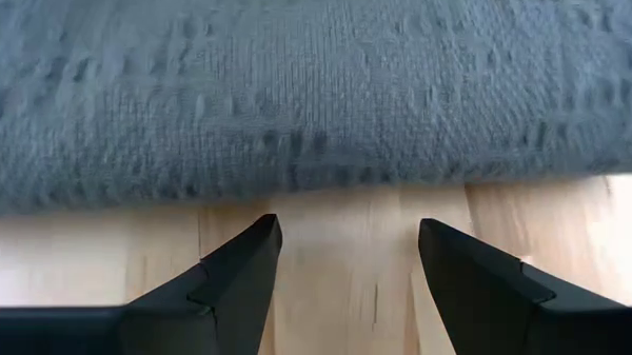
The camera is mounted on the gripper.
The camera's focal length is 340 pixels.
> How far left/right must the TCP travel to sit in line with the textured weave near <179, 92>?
1.9 inches left
